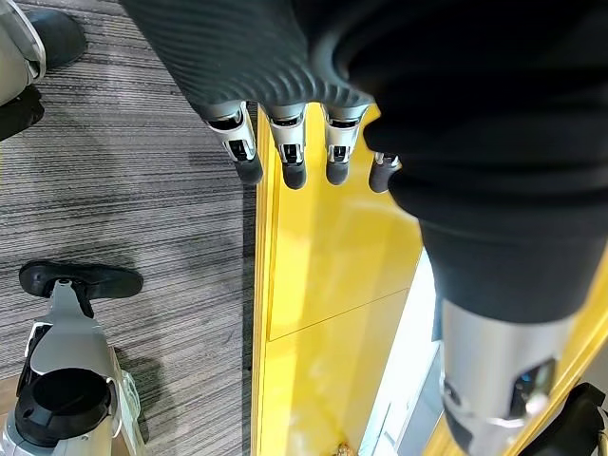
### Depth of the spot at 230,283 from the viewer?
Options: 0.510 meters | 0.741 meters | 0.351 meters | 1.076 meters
0.741 meters

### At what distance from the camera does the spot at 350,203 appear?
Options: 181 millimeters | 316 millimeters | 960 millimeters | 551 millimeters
551 millimeters

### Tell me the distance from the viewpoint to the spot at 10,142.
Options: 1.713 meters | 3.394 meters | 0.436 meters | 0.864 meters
0.436 meters

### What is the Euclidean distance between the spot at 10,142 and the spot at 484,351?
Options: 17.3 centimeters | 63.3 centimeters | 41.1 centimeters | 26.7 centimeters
63.3 centimeters

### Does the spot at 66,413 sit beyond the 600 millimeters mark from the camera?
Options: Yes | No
No

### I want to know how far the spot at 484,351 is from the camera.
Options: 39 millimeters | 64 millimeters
64 millimeters

